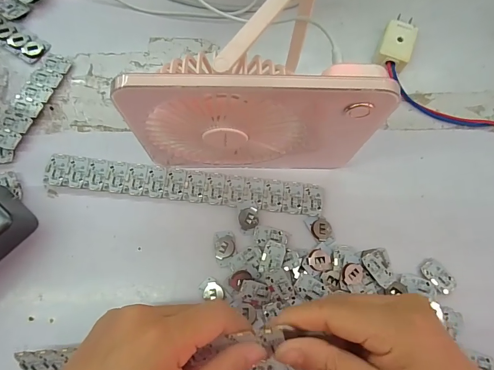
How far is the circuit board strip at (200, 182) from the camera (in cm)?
30.6
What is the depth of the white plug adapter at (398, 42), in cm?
35.4
